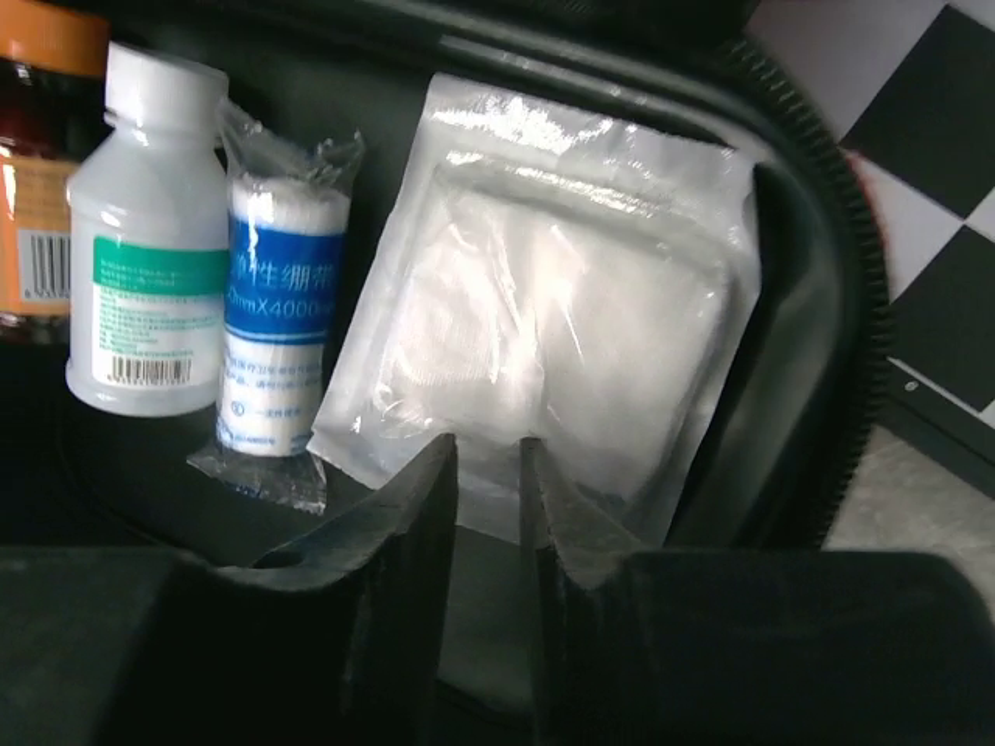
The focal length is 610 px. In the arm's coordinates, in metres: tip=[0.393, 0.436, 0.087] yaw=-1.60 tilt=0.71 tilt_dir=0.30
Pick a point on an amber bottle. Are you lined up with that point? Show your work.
Amber bottle: at (39, 94)
Going straight down, the gripper lands at: (496, 437)
Error right in the image ≈ -0.126 m
Error up in the image ≈ 0.088 m
Image right, in the arm's axes = (cos(yaw), sin(yaw)) = (cos(-1.60), sin(-1.60)) = (-0.029, -1.000)
Image up, in the arm's axes = (-sin(yaw), cos(yaw)) = (1.000, -0.029)
Move = error right × image right + error up × image up = -0.126 × (-0.029, -1.000) + 0.088 × (1.000, -0.029) = (0.092, 0.123) m
New position = tip + move = (0.393, 0.436) + (0.092, 0.123) = (0.485, 0.559) m
Length of the move = √(0.092² + 0.123²) = 0.154 m
Lined up (within 0.02 m)? 0.154 ≥ 0.02, so no
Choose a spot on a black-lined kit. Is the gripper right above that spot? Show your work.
Black-lined kit: at (809, 280)
Going straight down, the gripper lands at: (496, 437)
Error right in the image ≈ 0.072 m
Error up in the image ≈ 0.039 m
Image right, in the arm's axes = (cos(yaw), sin(yaw)) = (cos(-1.60), sin(-1.60)) = (-0.029, -1.000)
Image up, in the arm's axes = (-sin(yaw), cos(yaw)) = (1.000, -0.029)
Move = error right × image right + error up × image up = 0.072 × (-0.029, -1.000) + 0.039 × (1.000, -0.029) = (0.037, -0.073) m
New position = tip + move = (0.393, 0.436) + (0.037, -0.073) = (0.430, 0.363) m
Length of the move = √(0.037² + (-0.073)²) = 0.082 m
Lined up (within 0.02 m)? 0.082 ≥ 0.02, so no
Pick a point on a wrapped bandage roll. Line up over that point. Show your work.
Wrapped bandage roll: at (277, 327)
Going straight down, the gripper lands at: (496, 437)
Error right in the image ≈ -0.062 m
Error up in the image ≈ 0.026 m
Image right, in the arm's axes = (cos(yaw), sin(yaw)) = (cos(-1.60), sin(-1.60)) = (-0.029, -1.000)
Image up, in the arm's axes = (-sin(yaw), cos(yaw)) = (1.000, -0.029)
Move = error right × image right + error up × image up = -0.062 × (-0.029, -1.000) + 0.026 × (1.000, -0.029) = (0.028, 0.061) m
New position = tip + move = (0.393, 0.436) + (0.028, 0.061) = (0.421, 0.497) m
Length of the move = √(0.028² + 0.061²) = 0.067 m
Already lined up (within 0.02 m)? 0.067 ≥ 0.02, so no
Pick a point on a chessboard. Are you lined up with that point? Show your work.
Chessboard: at (933, 187)
Going straight down, the gripper lands at: (496, 437)
Error right in the image ≈ 0.100 m
Error up in the image ≈ 0.061 m
Image right, in the arm's axes = (cos(yaw), sin(yaw)) = (cos(-1.60), sin(-1.60)) = (-0.029, -1.000)
Image up, in the arm's axes = (-sin(yaw), cos(yaw)) = (1.000, -0.029)
Move = error right × image right + error up × image up = 0.100 × (-0.029, -1.000) + 0.061 × (1.000, -0.029) = (0.058, -0.102) m
New position = tip + move = (0.393, 0.436) + (0.058, -0.102) = (0.451, 0.334) m
Length of the move = √(0.058² + (-0.102)²) = 0.117 m
Lined up (within 0.02 m)? 0.117 ≥ 0.02, so no
